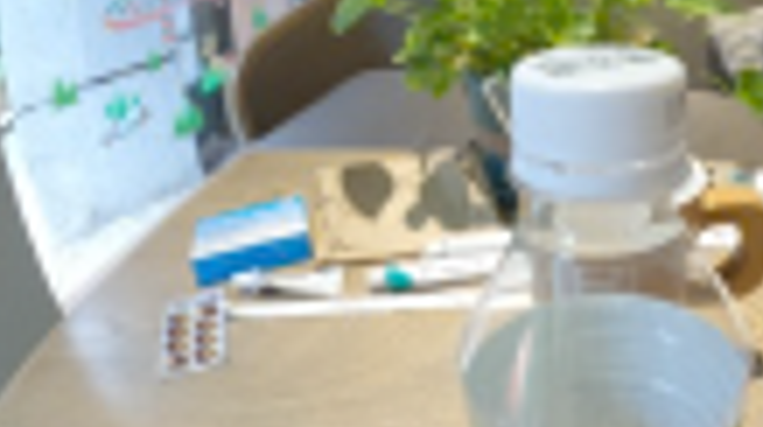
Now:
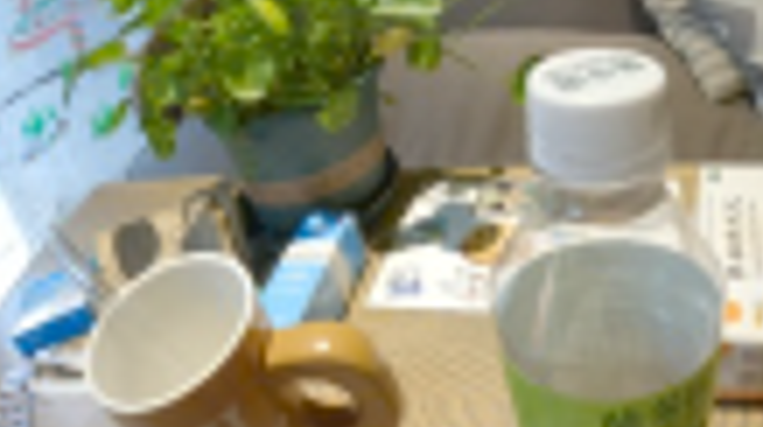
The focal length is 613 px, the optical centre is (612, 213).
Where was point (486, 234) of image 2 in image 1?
hidden
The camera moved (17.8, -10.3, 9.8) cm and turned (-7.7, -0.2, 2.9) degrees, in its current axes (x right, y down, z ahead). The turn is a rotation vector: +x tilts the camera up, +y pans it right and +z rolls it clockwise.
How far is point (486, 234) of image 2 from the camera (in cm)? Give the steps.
In image 1: hidden, so can't triangulate
Depth: about 43.6 cm
